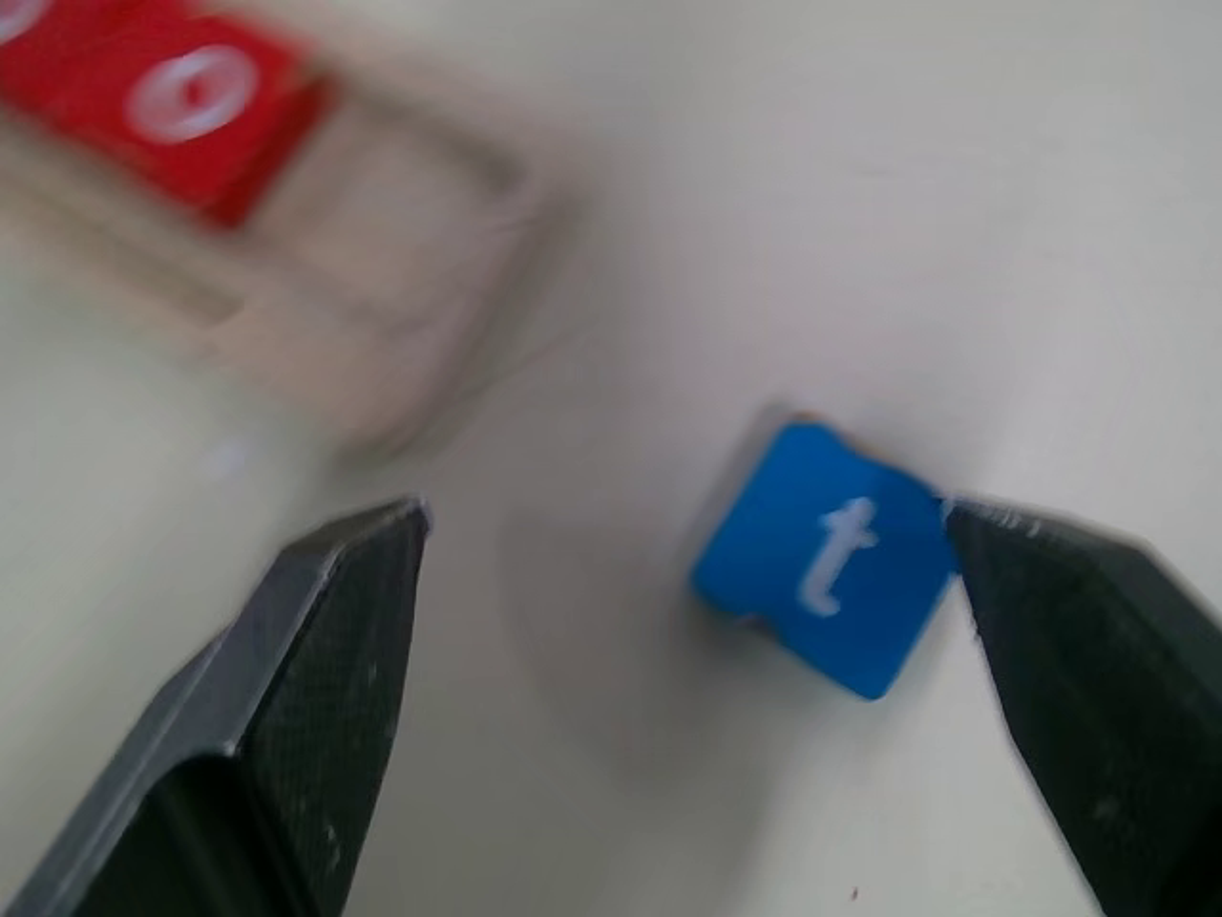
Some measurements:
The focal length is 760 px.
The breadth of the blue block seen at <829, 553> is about 3.2 cm.
